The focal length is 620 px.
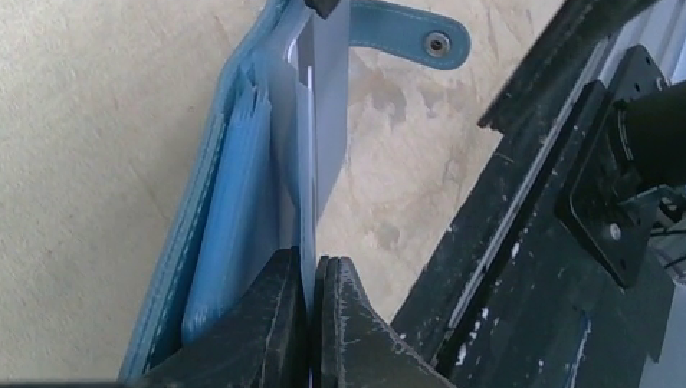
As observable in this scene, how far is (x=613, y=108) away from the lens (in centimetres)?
40.2

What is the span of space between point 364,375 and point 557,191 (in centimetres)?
30.1

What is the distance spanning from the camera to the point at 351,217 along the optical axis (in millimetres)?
259

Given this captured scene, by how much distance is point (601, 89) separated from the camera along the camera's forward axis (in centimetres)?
41.9

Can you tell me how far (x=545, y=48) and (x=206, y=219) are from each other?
77 mm

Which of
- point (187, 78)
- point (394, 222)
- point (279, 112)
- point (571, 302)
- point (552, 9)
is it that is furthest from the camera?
point (552, 9)

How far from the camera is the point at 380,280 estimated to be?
0.260m

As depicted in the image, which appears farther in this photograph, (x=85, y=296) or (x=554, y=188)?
(x=554, y=188)

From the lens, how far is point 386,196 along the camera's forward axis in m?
0.275

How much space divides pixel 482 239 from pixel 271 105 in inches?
7.86

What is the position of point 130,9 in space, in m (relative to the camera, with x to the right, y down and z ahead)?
(-0.076, -0.066, 0.219)

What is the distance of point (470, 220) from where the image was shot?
0.308 meters

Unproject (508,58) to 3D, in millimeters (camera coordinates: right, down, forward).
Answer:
(98, -81, 365)

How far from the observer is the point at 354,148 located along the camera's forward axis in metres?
0.270

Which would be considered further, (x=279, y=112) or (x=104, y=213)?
(x=104, y=213)

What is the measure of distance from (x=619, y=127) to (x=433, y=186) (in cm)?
16.3

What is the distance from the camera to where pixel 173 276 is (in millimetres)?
108

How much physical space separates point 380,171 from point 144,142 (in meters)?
0.107

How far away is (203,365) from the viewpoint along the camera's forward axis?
3.19 inches

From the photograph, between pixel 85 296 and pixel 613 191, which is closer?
pixel 85 296

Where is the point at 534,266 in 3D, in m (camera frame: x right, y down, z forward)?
(0.099, 0.037, 0.322)

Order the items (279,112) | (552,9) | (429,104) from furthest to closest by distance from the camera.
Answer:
(552,9) → (429,104) → (279,112)

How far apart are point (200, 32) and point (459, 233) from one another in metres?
0.152
